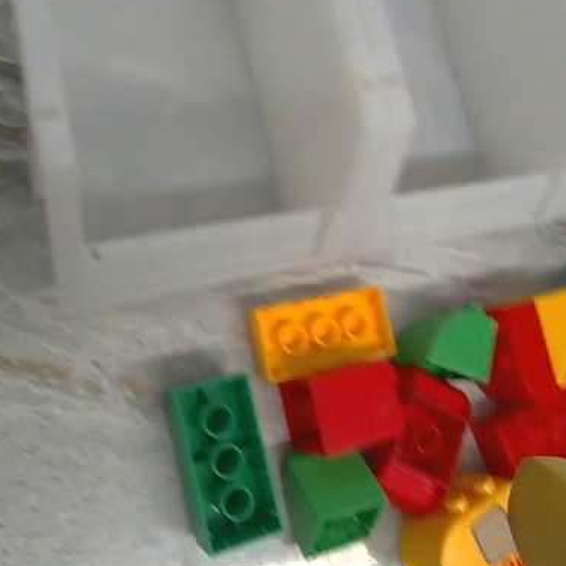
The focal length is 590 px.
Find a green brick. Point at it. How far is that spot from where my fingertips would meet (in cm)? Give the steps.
Where the fingertips would meet: at (211, 495), depth ~ 9.3 cm
Green brick: at (228, 483), depth ~ 23.1 cm
Forward = object depth - fingertip depth = 23.1 - 9.3 = 13.8 cm
Right of the fingertips ~ 0.9 cm
Down from the fingertips ~ 4.7 cm
Distance = sqrt(forward**2 + right**2 + down**2) = sqrt(13.8**2 + 0.9**2 + 4.7**2) = 14.6 cm
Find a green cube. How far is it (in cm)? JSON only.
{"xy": [453, 343], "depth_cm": 25.6}
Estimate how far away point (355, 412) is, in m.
0.237
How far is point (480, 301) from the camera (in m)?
0.302
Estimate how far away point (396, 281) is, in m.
0.290
